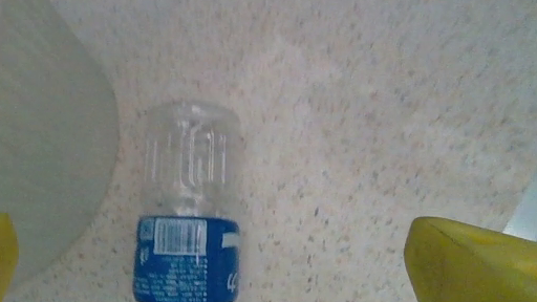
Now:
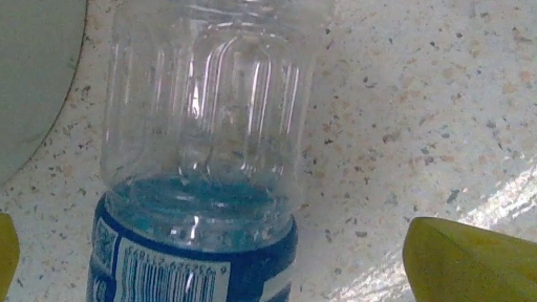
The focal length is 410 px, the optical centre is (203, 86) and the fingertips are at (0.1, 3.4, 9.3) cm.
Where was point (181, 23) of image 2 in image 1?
[179, 124]
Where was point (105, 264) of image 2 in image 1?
[148, 235]
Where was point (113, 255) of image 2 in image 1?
[153, 228]
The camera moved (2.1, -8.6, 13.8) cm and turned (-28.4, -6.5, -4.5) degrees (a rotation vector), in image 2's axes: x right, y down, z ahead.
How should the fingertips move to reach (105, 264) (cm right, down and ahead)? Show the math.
Same point in image 1: (148, 235)
Lens distortion: small
Without the rotation = (148, 235) rotated by (28.4, 6.5, 4.5) degrees = (194, 22)
Shift in y = 22 − 264 = -242 px
Pixels from centre = 22 − 86 = -64 px
Depth = (focal length × move down − pixels from centre × move ahead) / shift = (410 × (-8.6) − (-64) × 13.8) / (-242) = (-3526 − (-883.2)) / (-242) = -2642.8 / (-242) = 10.9 cm
Right of the camera = (x − centre x) × depth / focal length = (105 − 203) × 10.9 / 410 = -2.6 cm
Down from the camera = (y − centre y) × depth / focal length = (264 − 86) × 10.9 / 410 = 4.7 cm
From the fingertips = (right, down, depth) − fingertips = (-2.6, 4.7, 10.9) − (0.1, 3.4, 9.3) = (-2.7, 1.3, 1.6) cm
Would the fingertips close on that exact spot? no
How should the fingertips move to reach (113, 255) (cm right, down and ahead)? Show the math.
Same point in image 1: (153, 228)
Lens distortion: small
Without the rotation = (153, 228) rotated by (28.4, 6.5, 4.5) degrees = (199, 16)
Shift in y = 16 − 255 = -239 px
Pixels from centre = 16 − 86 = -70 px
Depth = (focal length × move down − pixels from centre × move ahead) / shift = (410 × (-8.6) − (-70) × 13.8) / (-239) = (-3526 − (-966)) / (-239) = -2560 / (-239) = 10.7 cm
Right of the camera = (x − centre x) × depth / focal length = (113 − 203) × 10.7 / 410 = -2.3 cm
Down from the camera = (y − centre y) × depth / focal length = (255 − 86) × 10.7 / 410 = 4.4 cm
From the fingertips = (right, down, depth) − fingertips = (-2.3, 4.4, 10.7) − (0.1, 3.4, 9.3) = (-2.4, 1.0, 1.4) cm
Would the fingertips close on that exact spot? maybe
